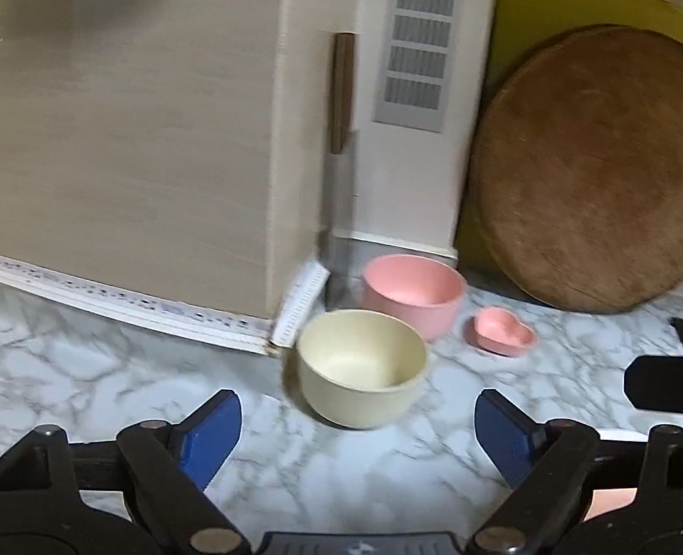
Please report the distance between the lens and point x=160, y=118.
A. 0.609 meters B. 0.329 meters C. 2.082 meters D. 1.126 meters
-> B
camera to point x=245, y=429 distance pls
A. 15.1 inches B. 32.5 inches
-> A
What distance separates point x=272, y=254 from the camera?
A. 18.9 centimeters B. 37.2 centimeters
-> B
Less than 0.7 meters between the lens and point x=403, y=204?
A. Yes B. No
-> A
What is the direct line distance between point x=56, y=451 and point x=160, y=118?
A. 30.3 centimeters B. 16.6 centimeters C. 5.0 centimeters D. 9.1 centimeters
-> A
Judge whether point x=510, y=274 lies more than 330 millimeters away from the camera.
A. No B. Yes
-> B
